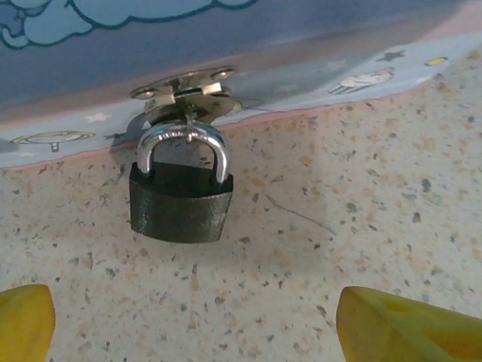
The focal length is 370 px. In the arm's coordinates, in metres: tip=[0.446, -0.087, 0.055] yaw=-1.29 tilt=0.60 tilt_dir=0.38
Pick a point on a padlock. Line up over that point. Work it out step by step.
Padlock: pixel (180, 200)
Spot straight below the gripper: (202, 278)
Gap right in the picture ≈ -0.005 m
Gap up in the picture ≈ 0.027 m
Picture right, in the arm's axes = (cos(yaw), sin(yaw)) = (cos(-1.29), sin(-1.29)) = (0.277, -0.961)
Picture up, in the arm's axes = (-sin(yaw), cos(yaw)) = (0.961, 0.277)
Move = gap right * picture right + gap up * picture up = -0.005 * (0.277, -0.961) + 0.027 * (0.961, 0.277) = (0.025, 0.012) m
Goal = tip + move = (0.446, -0.087) + (0.025, 0.012) = (0.471, -0.075) m
Length of the move = sqrt(0.025^2 + 0.012^2) = 0.028 m
Lined up before the move (within 0.02 m)? 0.028 >= 0.02, so no
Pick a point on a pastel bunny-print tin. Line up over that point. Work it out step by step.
Pastel bunny-print tin: pixel (169, 21)
Spot straight below the gripper: (202, 278)
Gap right in the picture ≈ -0.002 m
Gap up in the picture ≈ 0.058 m
Picture right, in the arm's axes = (cos(yaw), sin(yaw)) = (cos(-1.29), sin(-1.29)) = (0.277, -0.961)
Picture up, in the arm's axes = (-sin(yaw), cos(yaw)) = (0.961, 0.277)
Move = gap right * picture right + gap up * picture up = -0.002 * (0.277, -0.961) + 0.058 * (0.961, 0.277) = (0.055, 0.018) m
Goal = tip + move = (0.446, -0.087) + (0.055, 0.018) = (0.501, -0.069) m
Length of the move = sqrt(0.055^2 + 0.018^2) = 0.058 m
Lined up before the move (within 0.02 m)? 0.058 >= 0.02, so no
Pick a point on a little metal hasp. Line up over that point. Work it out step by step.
Little metal hasp: pixel (184, 90)
Spot straight below the gripper: (202, 278)
Gap right in the picture ≈ 0.000 m
Gap up in the picture ≈ 0.050 m
Picture right, in the arm's axes = (cos(yaw), sin(yaw)) = (cos(-1.29), sin(-1.29)) = (0.277, -0.961)
Picture up, in the arm's axes = (-sin(yaw), cos(yaw)) = (0.961, 0.277)
Move = gap right * picture right + gap up * picture up = 0.000 * (0.277, -0.961) + 0.050 * (0.961, 0.277) = (0.048, 0.014) m
Goal = tip + move = (0.446, -0.087) + (0.048, 0.014) = (0.494, -0.073) m
Length of the move = sqrt(0.048^2 + 0.014^2) = 0.050 m
Lined up before the move (within 0.02 m)? 0.050 >= 0.02, so no
